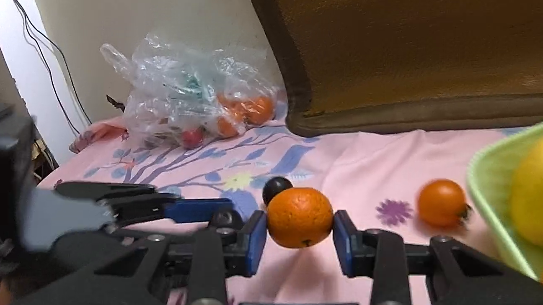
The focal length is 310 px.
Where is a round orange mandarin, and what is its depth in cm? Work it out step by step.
Pixel: (300, 217)
Edge pixels: (298, 187), (303, 248)
Apparent size = sqrt((303 - 298)^2 + (248 - 187)^2) = 61 px
Physical size: about 2.7 cm
Depth = focal length * physical size / apparent size = 310 * 2.7 / 61 = 13.7 cm
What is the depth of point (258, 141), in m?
0.36
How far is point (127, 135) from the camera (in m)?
0.56
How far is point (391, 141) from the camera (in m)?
0.27
